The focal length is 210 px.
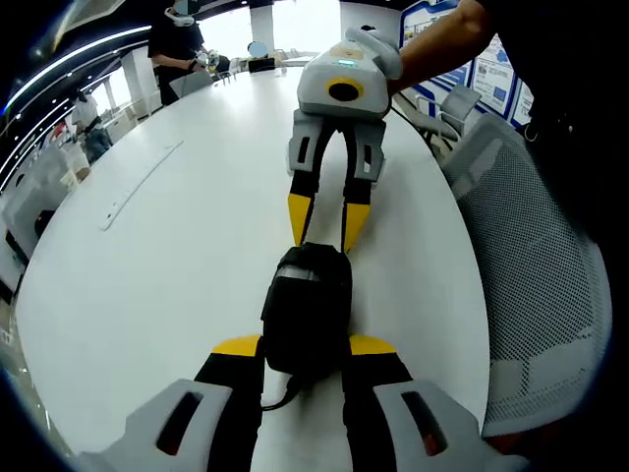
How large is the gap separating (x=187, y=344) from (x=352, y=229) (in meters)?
0.19

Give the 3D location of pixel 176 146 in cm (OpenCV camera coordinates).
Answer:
(-33.4, -23.4, 40.0)

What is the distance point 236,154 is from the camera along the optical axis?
34.1 centimetres

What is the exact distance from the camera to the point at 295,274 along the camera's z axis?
104mm

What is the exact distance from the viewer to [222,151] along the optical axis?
352 mm

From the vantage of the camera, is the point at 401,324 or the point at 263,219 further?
the point at 263,219

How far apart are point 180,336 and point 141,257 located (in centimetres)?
13.3

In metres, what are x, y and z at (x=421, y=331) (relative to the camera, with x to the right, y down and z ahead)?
(0.106, 0.088, 0.164)

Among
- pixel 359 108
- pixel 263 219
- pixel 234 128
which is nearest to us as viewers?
pixel 359 108

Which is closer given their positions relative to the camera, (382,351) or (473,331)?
(382,351)

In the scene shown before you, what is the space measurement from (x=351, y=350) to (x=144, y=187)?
436mm

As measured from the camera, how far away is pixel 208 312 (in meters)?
0.17

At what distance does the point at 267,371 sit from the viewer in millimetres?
143

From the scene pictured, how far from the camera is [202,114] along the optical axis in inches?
21.52

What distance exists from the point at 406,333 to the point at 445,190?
0.818 ft

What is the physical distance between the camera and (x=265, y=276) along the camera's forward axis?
19.8cm

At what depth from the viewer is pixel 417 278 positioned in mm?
197
